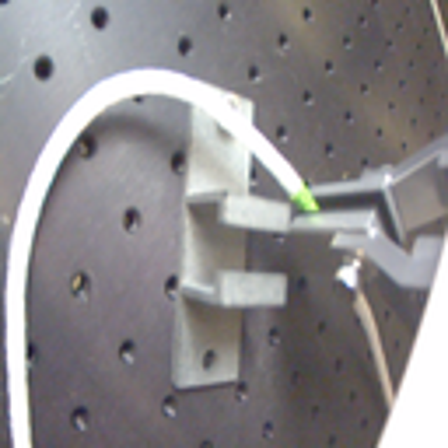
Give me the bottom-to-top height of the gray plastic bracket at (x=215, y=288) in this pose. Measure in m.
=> 0.028 meters.
